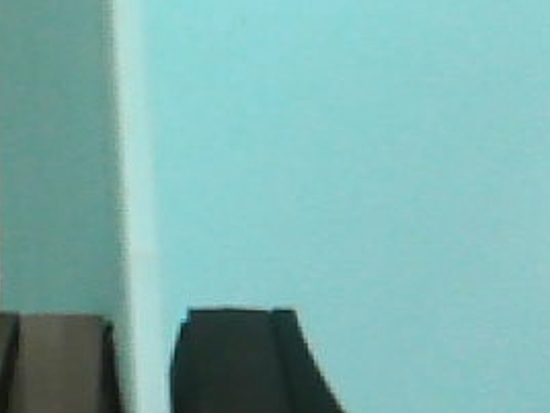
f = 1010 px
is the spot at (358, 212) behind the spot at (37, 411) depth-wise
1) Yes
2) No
1
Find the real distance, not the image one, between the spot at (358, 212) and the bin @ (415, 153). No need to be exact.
2 cm.
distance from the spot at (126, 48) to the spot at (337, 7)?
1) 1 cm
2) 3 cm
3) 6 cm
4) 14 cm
4
